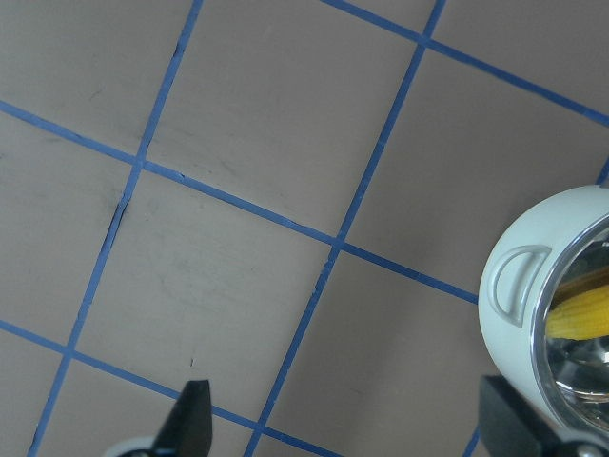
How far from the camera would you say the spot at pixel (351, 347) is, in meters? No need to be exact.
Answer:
0.51 m.
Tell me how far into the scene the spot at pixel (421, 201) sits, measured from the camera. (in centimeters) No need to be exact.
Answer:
49 cm.
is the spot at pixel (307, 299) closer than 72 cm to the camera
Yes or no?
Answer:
Yes.
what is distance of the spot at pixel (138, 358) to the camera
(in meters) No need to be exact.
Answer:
0.51 m.
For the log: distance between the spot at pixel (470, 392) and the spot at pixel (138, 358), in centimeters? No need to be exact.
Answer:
39 cm.
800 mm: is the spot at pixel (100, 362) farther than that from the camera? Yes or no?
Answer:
No.
